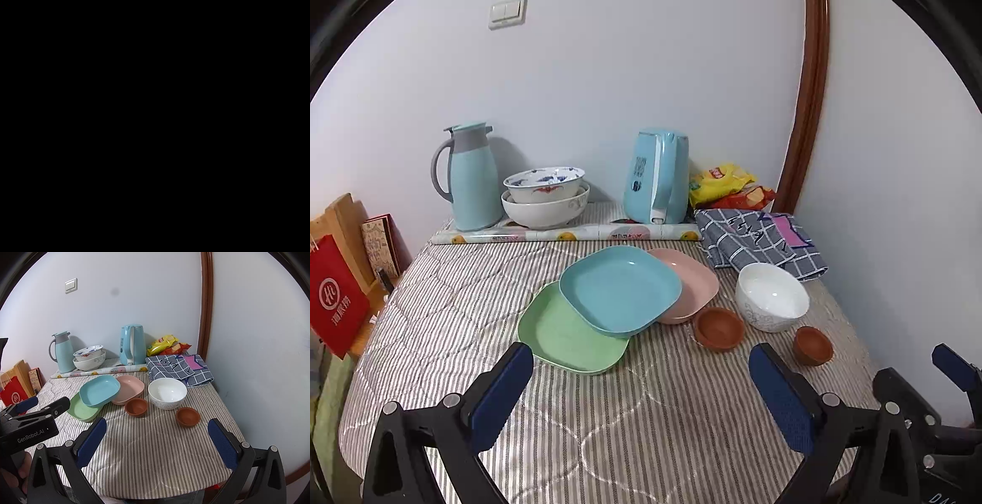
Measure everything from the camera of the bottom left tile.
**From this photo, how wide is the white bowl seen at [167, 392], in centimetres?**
Approx. 11.7 cm.

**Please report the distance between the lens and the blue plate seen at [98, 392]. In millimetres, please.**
Approx. 384 mm.

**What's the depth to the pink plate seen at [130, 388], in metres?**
Approx. 0.460 m.

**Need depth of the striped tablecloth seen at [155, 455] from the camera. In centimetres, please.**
Approx. 25.5 cm.

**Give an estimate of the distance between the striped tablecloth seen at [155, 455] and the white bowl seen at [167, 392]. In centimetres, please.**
Approx. 21.5 cm.

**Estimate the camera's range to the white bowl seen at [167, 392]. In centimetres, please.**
Approx. 41.0 cm.

